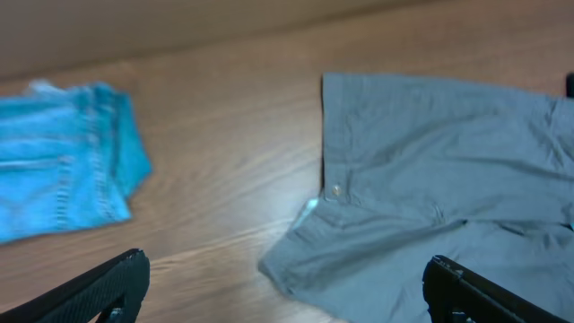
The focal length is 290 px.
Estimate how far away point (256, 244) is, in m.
0.468
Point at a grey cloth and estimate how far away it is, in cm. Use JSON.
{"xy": [449, 151], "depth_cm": 55.1}
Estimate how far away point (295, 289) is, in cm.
44.1
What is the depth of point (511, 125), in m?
0.575
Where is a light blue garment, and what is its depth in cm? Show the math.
Location: (76, 166)
Endpoints: (75, 87), (75, 229)
Size in the image = 229 - 87 = 142 px
Real size: about 22.3 cm
Distance = focal length * real size / size in the image = 290 * 22.3 / 142 = 45.5 cm
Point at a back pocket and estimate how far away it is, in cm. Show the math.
Location: (34, 178)
Endpoints: (35, 160), (35, 234)
Size in the image = 234 - 160 = 74 px
Real size: about 10.7 cm
Distance = focal length * real size / size in the image = 290 * 10.7 / 74 = 41.9 cm
